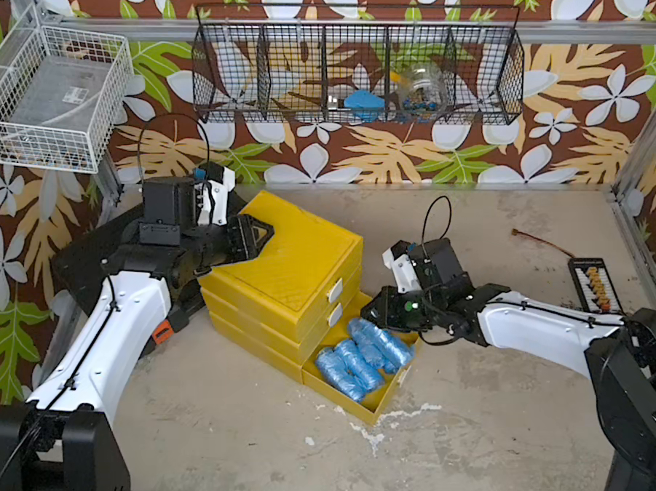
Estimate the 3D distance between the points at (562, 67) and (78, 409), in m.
0.995
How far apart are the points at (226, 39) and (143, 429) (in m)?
0.689
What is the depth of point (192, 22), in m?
0.935
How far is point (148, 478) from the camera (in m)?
0.839
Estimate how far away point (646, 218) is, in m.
1.205
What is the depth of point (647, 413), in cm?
49.0
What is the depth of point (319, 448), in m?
0.867
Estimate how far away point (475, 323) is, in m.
0.688
